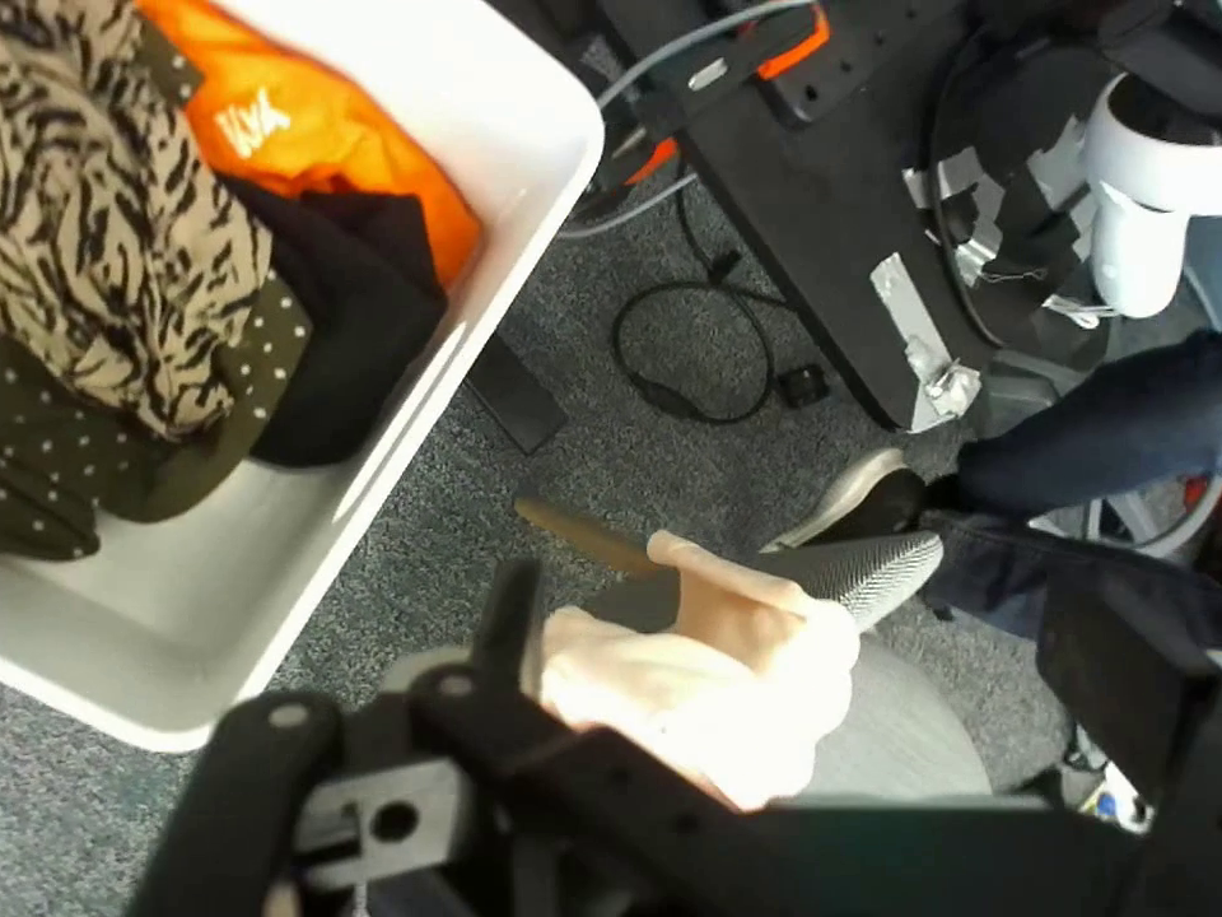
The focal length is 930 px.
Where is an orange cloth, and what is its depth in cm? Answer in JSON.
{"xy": [295, 131], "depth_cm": 43.2}
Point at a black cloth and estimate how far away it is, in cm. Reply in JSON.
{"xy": [353, 259], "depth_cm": 42.0}
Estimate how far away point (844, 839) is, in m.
0.09
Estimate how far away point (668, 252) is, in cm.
130.8
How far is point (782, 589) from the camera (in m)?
0.43
